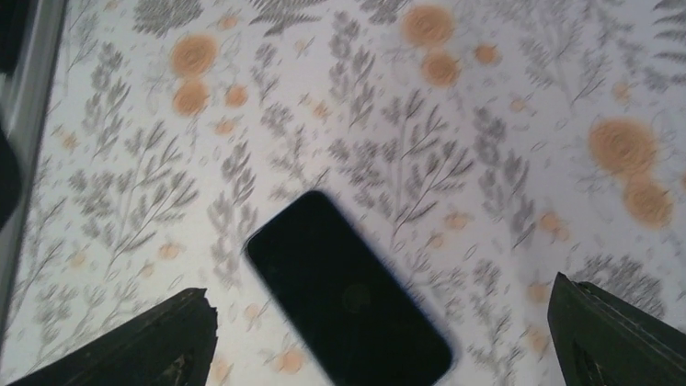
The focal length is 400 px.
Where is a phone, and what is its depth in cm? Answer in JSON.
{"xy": [375, 344], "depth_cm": 24.4}
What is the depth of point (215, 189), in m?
0.291
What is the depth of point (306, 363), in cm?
25.1
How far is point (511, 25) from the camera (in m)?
0.315
